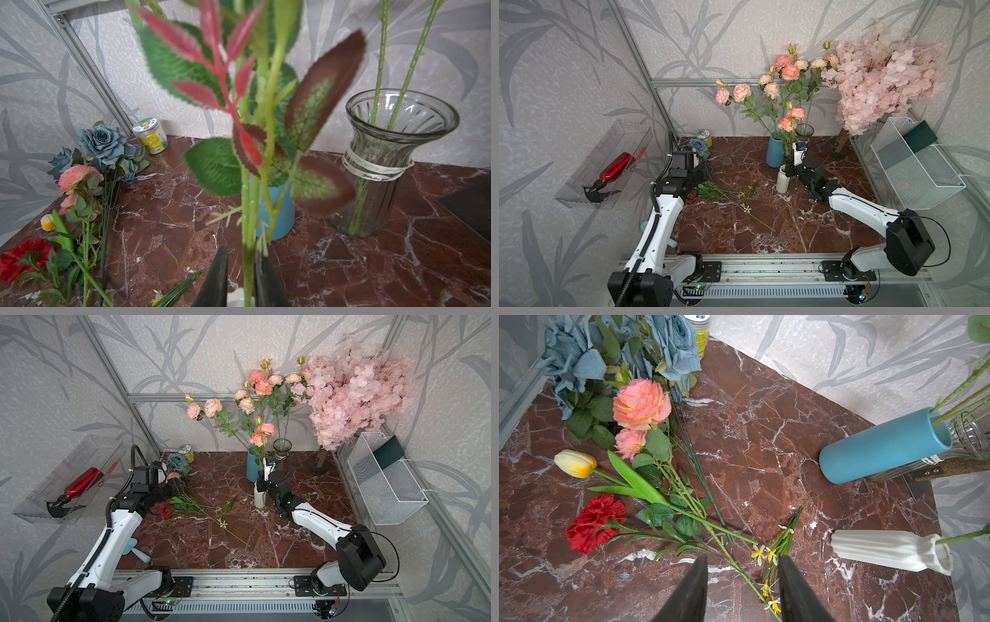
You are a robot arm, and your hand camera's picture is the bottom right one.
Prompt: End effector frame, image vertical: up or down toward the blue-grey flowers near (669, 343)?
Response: up

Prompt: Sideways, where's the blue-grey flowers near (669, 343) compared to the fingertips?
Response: 9.4 centimetres left

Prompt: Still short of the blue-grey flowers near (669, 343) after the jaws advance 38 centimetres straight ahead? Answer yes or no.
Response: no

